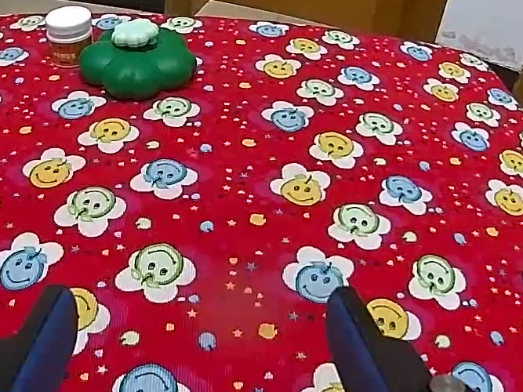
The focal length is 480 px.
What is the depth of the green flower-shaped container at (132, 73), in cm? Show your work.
True size ≈ 9.3 cm
Edge pixels: (79, 72), (194, 59)
Size in the image = √((194 − 79)² + (72 − 59)²) = 116 px
Distance from the camera = focal length × true size / size in the image = 480 × 9.3 / 116 = 38.5 cm
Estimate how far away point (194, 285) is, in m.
0.24
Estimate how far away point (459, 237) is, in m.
0.28
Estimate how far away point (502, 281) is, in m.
0.25
